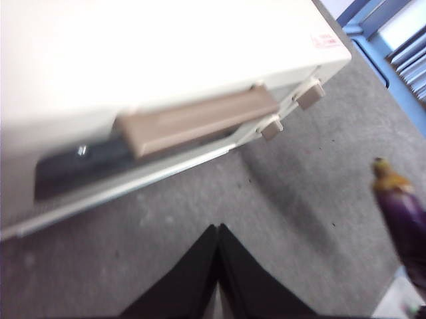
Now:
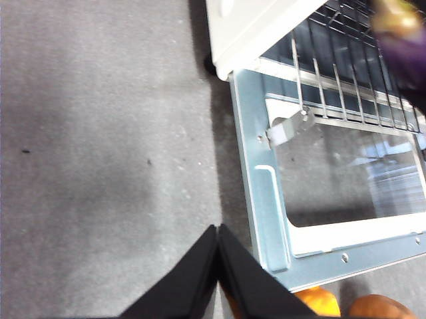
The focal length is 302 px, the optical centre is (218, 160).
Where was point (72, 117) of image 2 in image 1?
out of view
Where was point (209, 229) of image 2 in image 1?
on the gripper
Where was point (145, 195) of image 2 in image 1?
out of view
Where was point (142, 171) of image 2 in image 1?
out of view
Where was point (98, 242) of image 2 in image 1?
out of view
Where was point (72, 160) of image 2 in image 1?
out of view
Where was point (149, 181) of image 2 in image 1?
out of view
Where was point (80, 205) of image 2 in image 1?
out of view
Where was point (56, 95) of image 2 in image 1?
out of view
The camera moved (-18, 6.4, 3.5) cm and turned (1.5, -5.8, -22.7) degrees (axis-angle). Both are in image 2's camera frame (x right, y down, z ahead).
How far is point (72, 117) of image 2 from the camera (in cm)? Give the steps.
Match in image 1: out of view, so can't triangulate
Estimated depth ~ 19.8 cm
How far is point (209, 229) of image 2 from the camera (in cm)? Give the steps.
Match in image 1: it moves with the camera, so can't triangulate
Estimated depth ~ 11.4 cm
